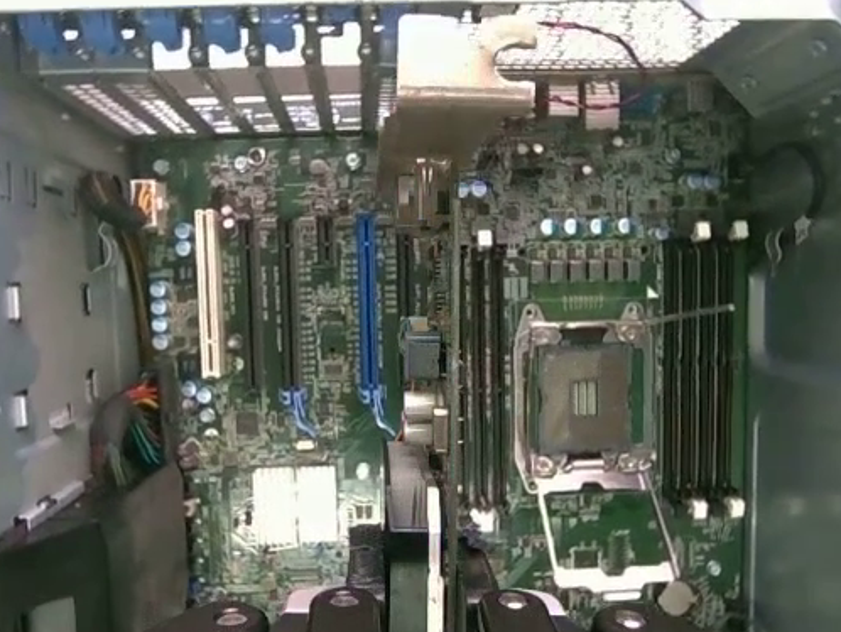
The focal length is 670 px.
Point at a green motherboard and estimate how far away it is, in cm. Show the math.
Location: (586, 222)
Edges: (159, 355), (742, 355)
Apparent size = 742 - 159 = 583 px
Physical size ~ 31.4 cm
Depth = focal length * physical size / apparent size = 670 * 31.4 / 583 = 36.1 cm
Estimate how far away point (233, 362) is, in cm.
35.3
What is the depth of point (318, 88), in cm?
27.2
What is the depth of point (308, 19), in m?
0.237
